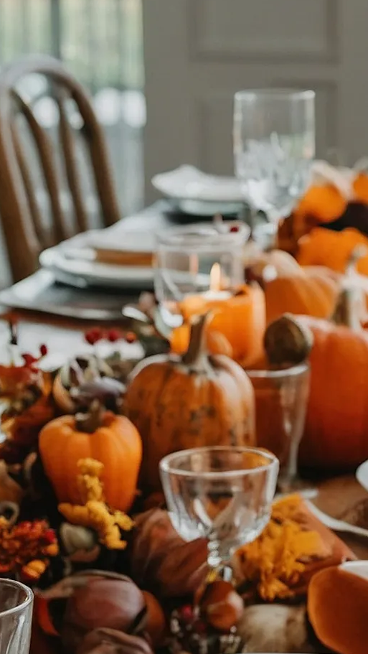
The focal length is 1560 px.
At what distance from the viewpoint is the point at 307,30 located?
3.73 meters

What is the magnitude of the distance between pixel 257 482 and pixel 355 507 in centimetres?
29

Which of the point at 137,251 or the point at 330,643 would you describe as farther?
the point at 137,251

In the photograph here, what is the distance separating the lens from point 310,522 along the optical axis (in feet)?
3.36

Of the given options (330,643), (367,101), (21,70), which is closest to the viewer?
(330,643)

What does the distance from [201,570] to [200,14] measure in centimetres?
302

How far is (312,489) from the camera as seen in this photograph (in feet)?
4.16

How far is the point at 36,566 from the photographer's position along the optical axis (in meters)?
0.90

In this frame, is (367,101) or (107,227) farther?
(367,101)

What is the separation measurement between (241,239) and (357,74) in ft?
7.46

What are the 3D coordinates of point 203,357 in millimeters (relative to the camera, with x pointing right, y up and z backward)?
(15, -23, -1178)

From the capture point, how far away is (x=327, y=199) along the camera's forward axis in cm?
202

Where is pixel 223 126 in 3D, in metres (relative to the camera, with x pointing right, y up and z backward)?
(0.10, 0.48, -3.86)

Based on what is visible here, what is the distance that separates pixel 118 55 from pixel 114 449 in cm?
474

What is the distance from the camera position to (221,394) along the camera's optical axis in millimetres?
1166

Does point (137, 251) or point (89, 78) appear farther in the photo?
point (89, 78)

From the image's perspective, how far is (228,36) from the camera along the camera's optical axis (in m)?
3.80

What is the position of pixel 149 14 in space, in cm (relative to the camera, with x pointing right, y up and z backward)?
(-8, 75, -386)

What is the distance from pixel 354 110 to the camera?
147 inches

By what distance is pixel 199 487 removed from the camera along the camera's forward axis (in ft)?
3.01

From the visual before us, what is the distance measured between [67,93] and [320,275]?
146 cm

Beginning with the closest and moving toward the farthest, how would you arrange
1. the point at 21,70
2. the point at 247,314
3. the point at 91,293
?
1. the point at 247,314
2. the point at 91,293
3. the point at 21,70

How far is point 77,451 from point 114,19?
4.78 m
